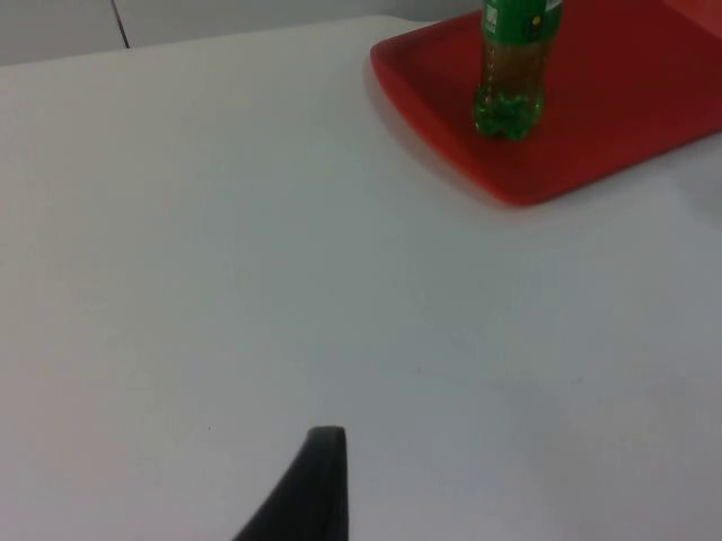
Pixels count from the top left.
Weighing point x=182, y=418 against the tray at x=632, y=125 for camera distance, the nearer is point x=182, y=418.
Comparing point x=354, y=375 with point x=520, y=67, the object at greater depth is point x=520, y=67.
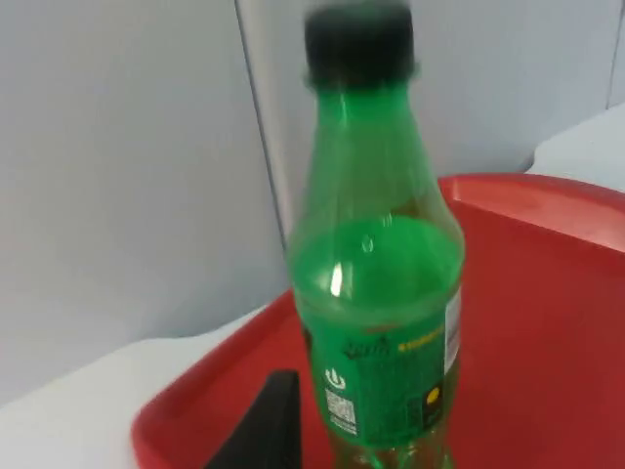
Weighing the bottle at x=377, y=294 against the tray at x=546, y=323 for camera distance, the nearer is the bottle.
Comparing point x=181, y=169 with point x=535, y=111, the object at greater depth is point x=535, y=111.
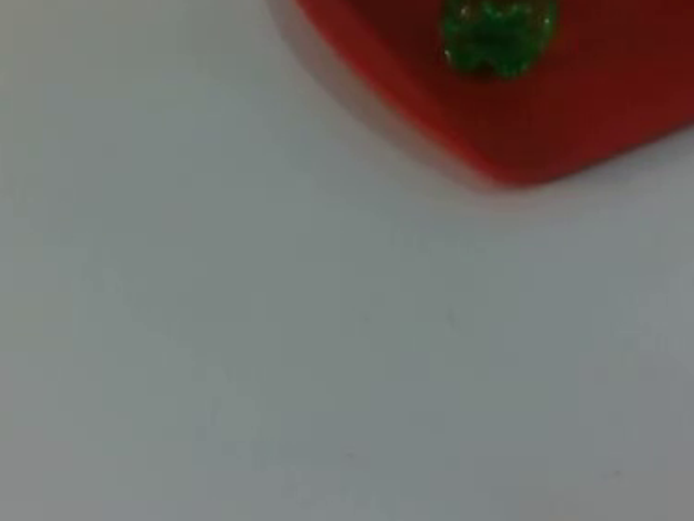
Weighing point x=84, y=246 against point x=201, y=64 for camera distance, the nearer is point x=84, y=246.
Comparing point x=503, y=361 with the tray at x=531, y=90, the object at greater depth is the tray at x=531, y=90.
